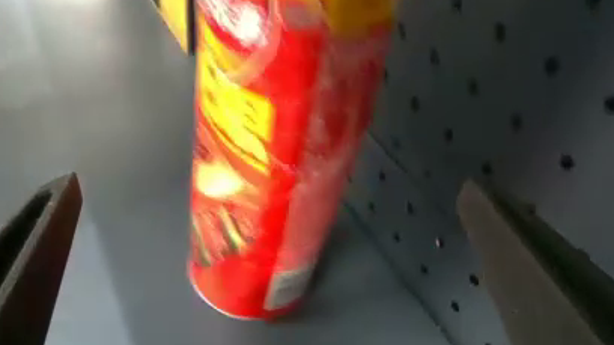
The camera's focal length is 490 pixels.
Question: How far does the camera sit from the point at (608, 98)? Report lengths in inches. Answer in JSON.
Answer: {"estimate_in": 6.6}

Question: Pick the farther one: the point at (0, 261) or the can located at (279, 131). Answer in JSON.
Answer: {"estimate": "can located at (279, 131)"}

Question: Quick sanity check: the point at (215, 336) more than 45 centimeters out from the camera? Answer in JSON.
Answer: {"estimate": false}

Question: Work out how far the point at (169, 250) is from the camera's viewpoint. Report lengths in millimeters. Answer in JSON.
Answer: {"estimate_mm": 261}

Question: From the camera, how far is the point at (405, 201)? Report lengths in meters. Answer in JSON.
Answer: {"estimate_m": 0.262}

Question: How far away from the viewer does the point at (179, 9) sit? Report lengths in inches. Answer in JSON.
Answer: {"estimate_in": 15.7}

